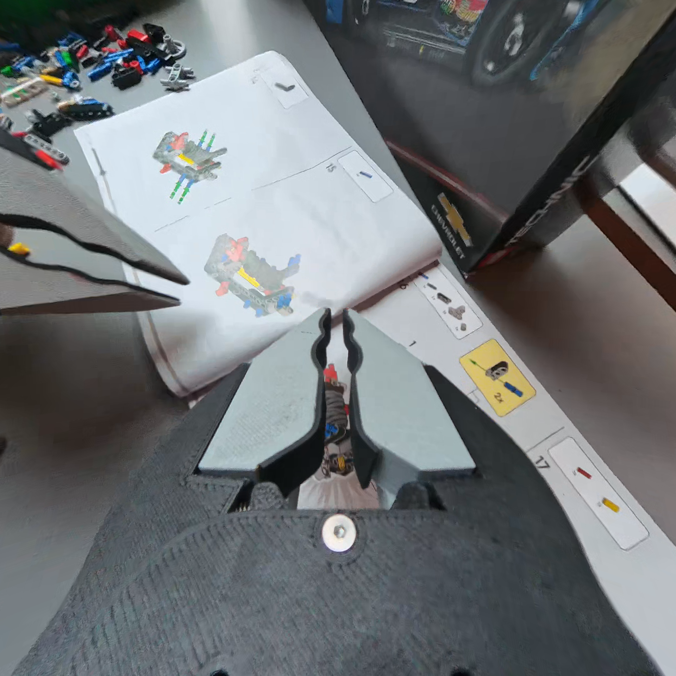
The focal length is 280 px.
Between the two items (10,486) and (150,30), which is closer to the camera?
(10,486)

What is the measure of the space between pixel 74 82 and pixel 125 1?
125mm

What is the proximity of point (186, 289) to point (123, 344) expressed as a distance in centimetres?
5.8

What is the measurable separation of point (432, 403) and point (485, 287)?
0.147 m

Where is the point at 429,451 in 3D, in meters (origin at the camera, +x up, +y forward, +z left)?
(-0.027, 0.068, -0.022)

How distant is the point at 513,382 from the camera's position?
172 millimetres

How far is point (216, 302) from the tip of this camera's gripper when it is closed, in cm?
8.7

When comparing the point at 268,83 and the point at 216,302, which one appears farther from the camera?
the point at 268,83

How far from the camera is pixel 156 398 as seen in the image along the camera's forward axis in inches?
7.19

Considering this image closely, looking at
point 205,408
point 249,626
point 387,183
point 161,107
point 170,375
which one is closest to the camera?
point 249,626

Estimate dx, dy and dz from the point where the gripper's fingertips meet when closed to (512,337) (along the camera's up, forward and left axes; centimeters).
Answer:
(-1.4, 3.2, -11.4)

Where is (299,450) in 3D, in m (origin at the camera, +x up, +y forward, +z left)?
(-0.027, 0.068, 0.009)

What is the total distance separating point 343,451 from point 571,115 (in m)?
0.177

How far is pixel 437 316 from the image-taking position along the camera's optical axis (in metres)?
0.186

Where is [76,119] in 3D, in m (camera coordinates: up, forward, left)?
(0.193, 0.251, 0.232)

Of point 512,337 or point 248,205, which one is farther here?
point 248,205

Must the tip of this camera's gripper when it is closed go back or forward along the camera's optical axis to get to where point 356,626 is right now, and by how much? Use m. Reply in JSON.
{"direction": "back", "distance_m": 0.113}

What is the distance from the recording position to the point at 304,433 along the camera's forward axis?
0.072 m

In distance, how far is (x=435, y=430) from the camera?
73 mm

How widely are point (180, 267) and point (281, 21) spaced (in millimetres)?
282

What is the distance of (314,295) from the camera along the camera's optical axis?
0.614 ft

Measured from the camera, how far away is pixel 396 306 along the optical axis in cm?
18.9

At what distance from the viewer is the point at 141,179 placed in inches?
8.99

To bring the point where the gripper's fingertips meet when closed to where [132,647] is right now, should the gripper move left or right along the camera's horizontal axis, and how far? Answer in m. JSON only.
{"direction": "left", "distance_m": 0.027}

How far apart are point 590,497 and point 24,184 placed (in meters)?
0.300

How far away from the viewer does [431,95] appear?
0.545 feet

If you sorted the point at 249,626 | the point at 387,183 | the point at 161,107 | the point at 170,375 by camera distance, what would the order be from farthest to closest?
the point at 161,107
the point at 387,183
the point at 170,375
the point at 249,626
